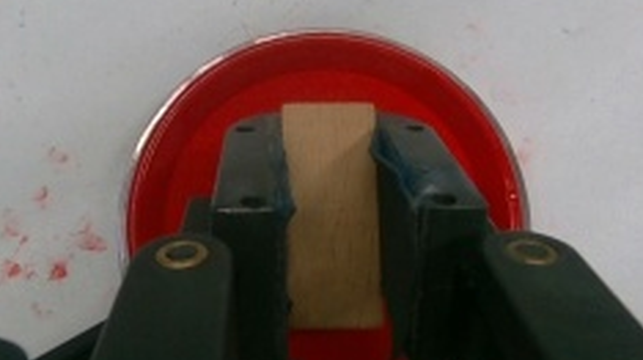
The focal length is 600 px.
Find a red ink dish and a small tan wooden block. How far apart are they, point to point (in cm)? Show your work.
Red ink dish: at (317, 67), depth ≈ 12.2 cm
Small tan wooden block: at (331, 273), depth ≈ 9.9 cm
Gap in the image plane ≈ 3.9 cm
Depth gap = 12.2 − 9.9 = 2.3 cm
Straight-line distance = √(gap in the image plane² + depth gap²) = √(3.9² + 2.3²) = 4.5 cm
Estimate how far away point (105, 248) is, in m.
0.128
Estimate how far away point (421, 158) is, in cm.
9.0
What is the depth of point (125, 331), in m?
0.063
